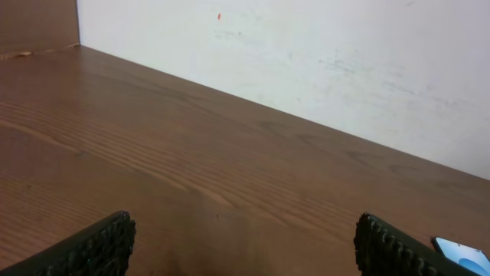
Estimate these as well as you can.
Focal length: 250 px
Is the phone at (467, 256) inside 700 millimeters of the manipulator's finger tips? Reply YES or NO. YES
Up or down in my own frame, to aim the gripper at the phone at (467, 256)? down
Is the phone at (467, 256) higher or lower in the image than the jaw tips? lower
